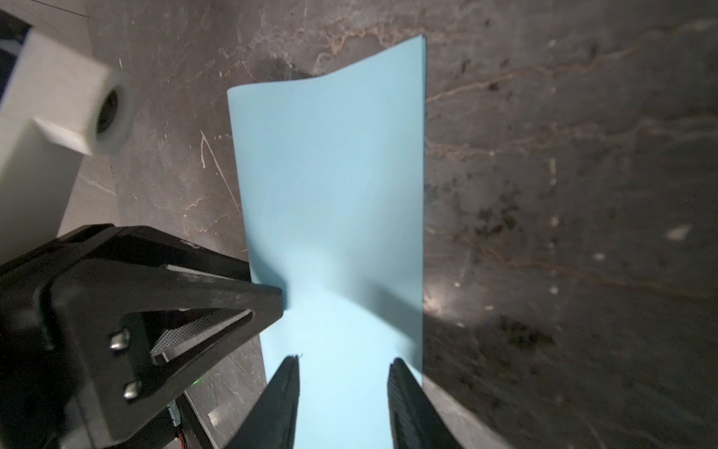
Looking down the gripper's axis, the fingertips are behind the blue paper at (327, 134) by 5 cm.
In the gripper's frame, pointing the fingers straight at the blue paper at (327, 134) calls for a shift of 1 cm to the left and 7 cm up.
